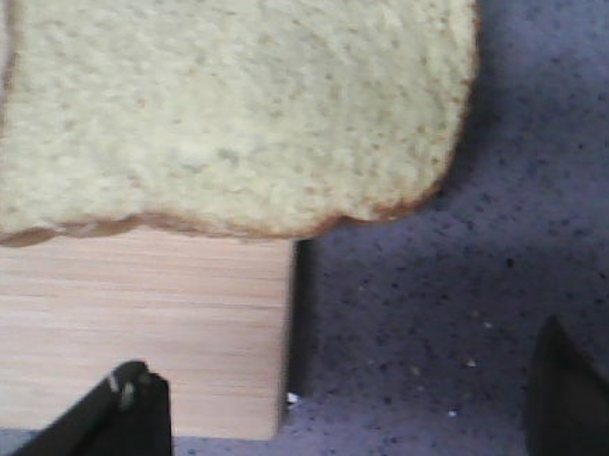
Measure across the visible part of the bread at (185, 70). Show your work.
Real size ≈ 14.9 cm
Edge pixels: (7, 70), (474, 70)
Size in the image = 474 - 7 = 467 px
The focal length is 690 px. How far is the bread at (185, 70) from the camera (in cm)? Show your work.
Distance = focal length · real size / size in the image = 690 · 14.9 / 467 = 22.0 cm
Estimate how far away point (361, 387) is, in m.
0.235
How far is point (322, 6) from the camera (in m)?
0.218
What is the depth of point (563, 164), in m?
0.242
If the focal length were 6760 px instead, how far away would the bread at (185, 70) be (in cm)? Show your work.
Distance = focal length · real size / size in the image = 6760 · 14.9 / 467 = 215.7 cm
